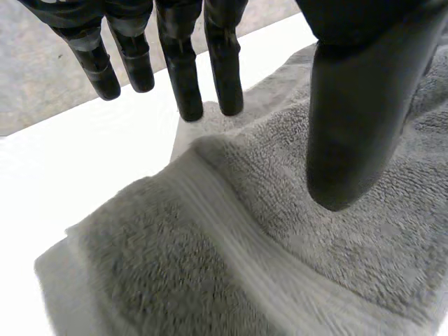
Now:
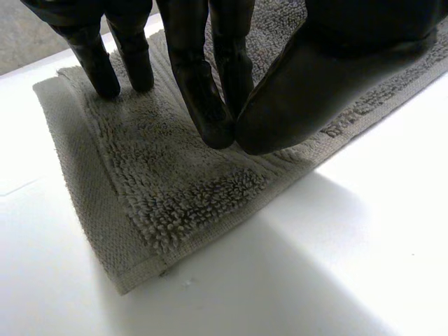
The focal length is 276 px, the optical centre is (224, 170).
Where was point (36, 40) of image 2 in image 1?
[43, 101]
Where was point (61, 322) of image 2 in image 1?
out of view
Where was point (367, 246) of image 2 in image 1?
out of view
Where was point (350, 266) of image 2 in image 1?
out of view
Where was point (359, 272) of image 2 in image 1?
out of view
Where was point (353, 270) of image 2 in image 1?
out of view
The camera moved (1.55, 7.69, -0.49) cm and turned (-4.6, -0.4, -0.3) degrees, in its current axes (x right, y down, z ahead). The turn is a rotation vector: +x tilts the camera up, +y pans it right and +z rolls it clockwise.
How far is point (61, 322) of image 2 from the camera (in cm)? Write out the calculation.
Same point in image 1: out of view, so can't triangulate
Depth by eye: about 10.9 cm
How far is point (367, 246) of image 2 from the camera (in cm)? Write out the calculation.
Same point in image 1: out of view, so can't triangulate
Depth by eye: about 11.1 cm
